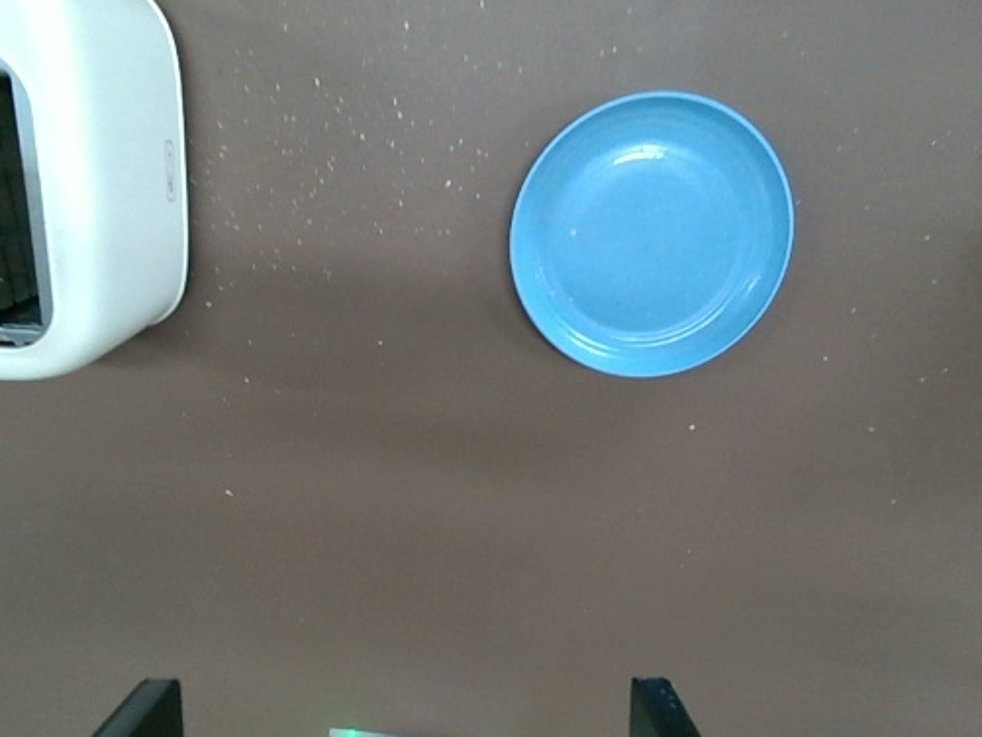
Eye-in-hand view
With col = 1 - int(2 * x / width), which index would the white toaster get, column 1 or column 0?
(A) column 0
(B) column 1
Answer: (B)
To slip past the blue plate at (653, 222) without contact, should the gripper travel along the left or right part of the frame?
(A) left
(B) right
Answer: (A)
